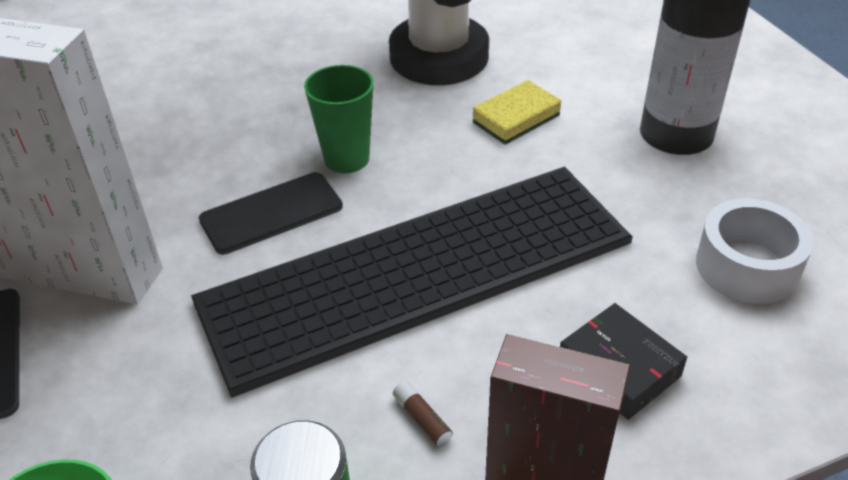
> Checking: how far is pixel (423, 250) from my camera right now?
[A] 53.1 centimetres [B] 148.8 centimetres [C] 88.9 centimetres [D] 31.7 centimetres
[C]
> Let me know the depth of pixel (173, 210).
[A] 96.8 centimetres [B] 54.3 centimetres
[A]
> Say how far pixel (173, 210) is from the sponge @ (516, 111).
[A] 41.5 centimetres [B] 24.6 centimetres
[A]
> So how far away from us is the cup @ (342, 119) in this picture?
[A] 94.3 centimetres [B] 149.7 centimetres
[A]
